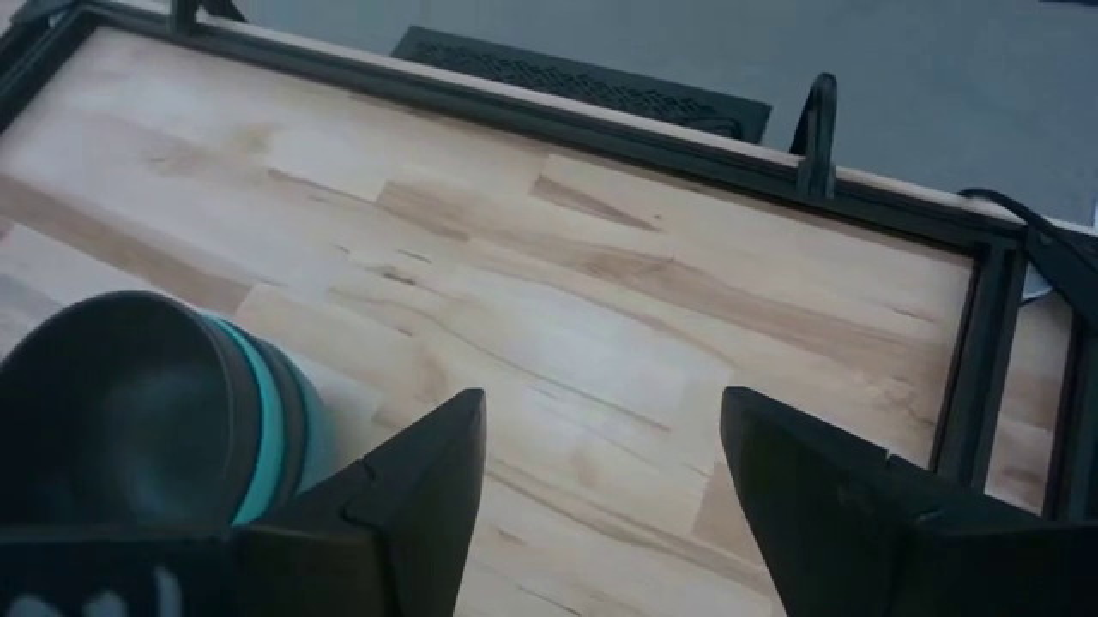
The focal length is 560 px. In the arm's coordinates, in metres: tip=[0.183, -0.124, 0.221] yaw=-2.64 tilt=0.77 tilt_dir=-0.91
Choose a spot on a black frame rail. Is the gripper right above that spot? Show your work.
Black frame rail: pixel (970, 436)
Going straight down, the gripper lands at: (631, 497)
Offset right in the image ≈ 0.186 m
Offset up in the image ≈ 0.029 m
Image right, in the arm's axes = (cos(yaw), sin(yaw)) = (cos(-2.64), sin(-2.64)) = (-0.877, -0.481)
Image up, in the arm's axes = (-sin(yaw), cos(yaw)) = (0.481, -0.877)
Move = offset right · image right + offset up · image up = 0.186 · (-0.877, -0.481) + 0.029 · (0.481, -0.877) = (-0.149, -0.115) m
Goal = tip + move = (0.183, -0.124) + (-0.149, -0.115) = (0.034, -0.239) m
Distance to move = √((-0.149)² + (-0.115)²) = 0.188 m
Lined up (within 0.02 m)? 0.188 ≥ 0.02, so no
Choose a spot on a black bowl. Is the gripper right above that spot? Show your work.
Black bowl: pixel (127, 383)
Going straight down, the gripper lands at: (631, 497)
Offset right in the image ≈ -0.286 m
Offset up in the image ≈ 0.060 m
Image right, in the arm's axes = (cos(yaw), sin(yaw)) = (cos(-2.64), sin(-2.64)) = (-0.877, -0.481)
Image up, in the arm's axes = (-sin(yaw), cos(yaw)) = (0.481, -0.877)
Move = offset right · image right + offset up · image up = -0.286 · (-0.877, -0.481) + 0.060 · (0.481, -0.877) = (0.280, 0.085) m
Goal = tip + move = (0.183, -0.124) + (0.280, 0.085) = (0.463, -0.039) m
Distance to move = √(0.280² + 0.085²) = 0.293 m
Lined up (within 0.02 m)? 0.293 ≥ 0.02, so no
